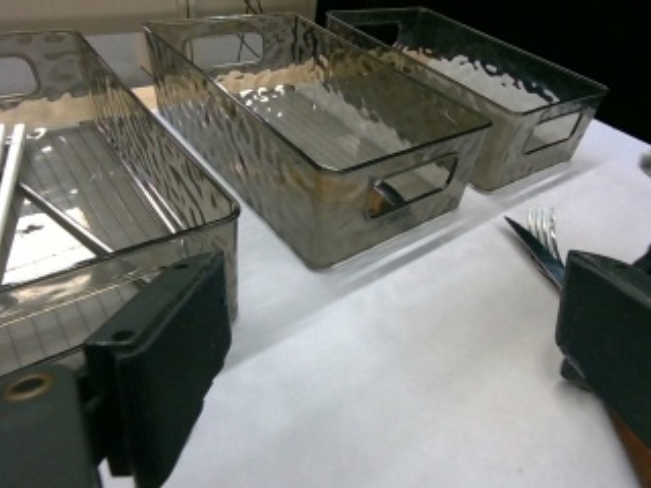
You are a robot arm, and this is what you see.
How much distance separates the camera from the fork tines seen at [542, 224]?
around 351 millimetres
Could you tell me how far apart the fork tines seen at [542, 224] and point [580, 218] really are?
around 44 millimetres
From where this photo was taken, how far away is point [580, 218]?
around 364 millimetres
